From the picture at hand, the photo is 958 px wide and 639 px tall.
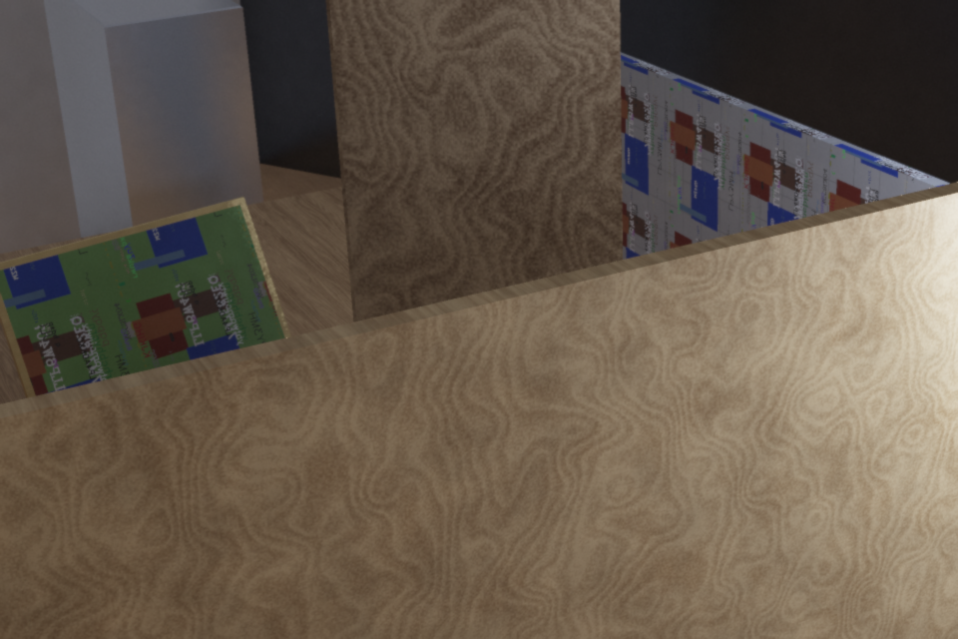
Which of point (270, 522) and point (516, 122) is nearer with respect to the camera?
point (270, 522)

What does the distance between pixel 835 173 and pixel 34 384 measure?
0.993 m

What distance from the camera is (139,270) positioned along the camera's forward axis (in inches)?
76.77

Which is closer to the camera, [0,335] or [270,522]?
[270,522]

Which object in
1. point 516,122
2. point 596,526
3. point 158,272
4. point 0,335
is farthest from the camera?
point 0,335

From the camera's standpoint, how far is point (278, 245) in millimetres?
2446

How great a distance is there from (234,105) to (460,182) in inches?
86.20

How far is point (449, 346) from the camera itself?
1.089 m

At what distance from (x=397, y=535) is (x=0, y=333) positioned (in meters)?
1.222

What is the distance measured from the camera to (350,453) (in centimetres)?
108.4

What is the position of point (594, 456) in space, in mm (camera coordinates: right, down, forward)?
(85, 102, 1179)

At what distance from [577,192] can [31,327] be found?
0.769 m

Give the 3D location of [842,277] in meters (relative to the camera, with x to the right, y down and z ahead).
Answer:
(0.280, -0.033, 1.225)

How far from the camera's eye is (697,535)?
4.108ft

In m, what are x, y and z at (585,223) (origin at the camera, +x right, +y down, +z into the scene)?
(0.096, -0.087, 1.435)

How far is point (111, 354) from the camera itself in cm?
191.5

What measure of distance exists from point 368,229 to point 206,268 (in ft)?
1.954

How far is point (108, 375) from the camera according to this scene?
1.909 meters

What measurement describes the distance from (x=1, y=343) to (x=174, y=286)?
331 mm

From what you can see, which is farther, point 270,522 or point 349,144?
point 349,144

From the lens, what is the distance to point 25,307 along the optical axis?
1870 mm

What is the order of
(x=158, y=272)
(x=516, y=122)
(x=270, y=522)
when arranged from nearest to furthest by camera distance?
(x=270, y=522), (x=516, y=122), (x=158, y=272)

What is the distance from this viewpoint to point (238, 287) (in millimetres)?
2015
